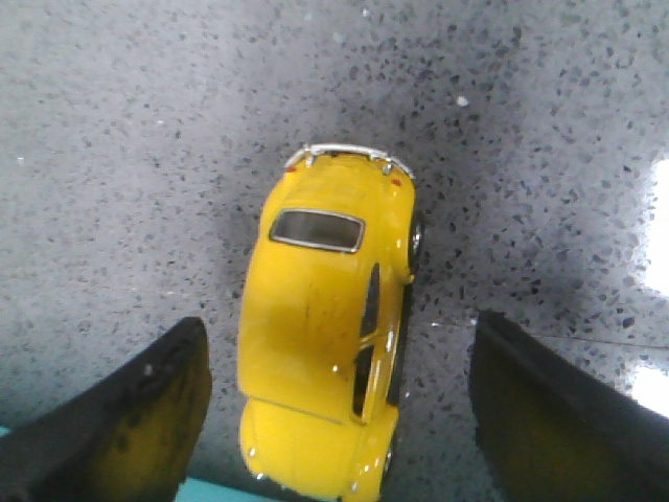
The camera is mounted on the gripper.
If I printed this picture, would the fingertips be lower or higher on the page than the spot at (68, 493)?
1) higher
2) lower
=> 1)
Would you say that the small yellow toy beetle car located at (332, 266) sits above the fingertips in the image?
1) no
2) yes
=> 2)
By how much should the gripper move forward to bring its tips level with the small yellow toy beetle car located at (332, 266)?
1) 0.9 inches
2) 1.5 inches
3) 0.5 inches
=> 1)
